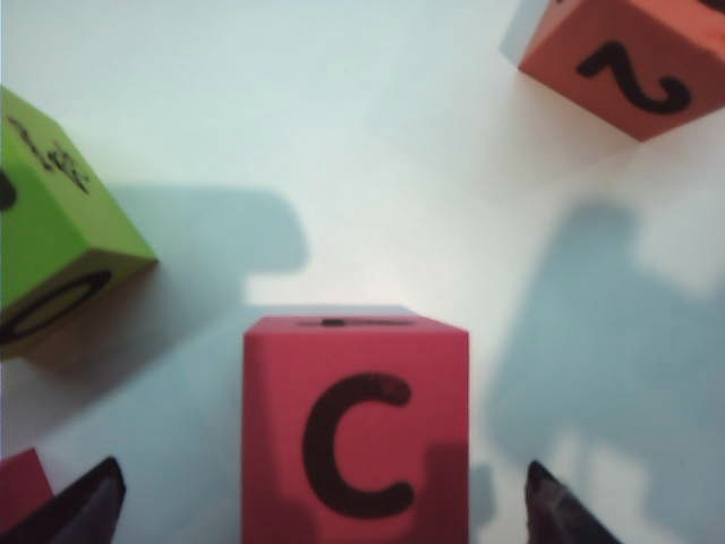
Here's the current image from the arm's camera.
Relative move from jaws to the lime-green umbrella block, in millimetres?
53 left / 32 up / 31 forward

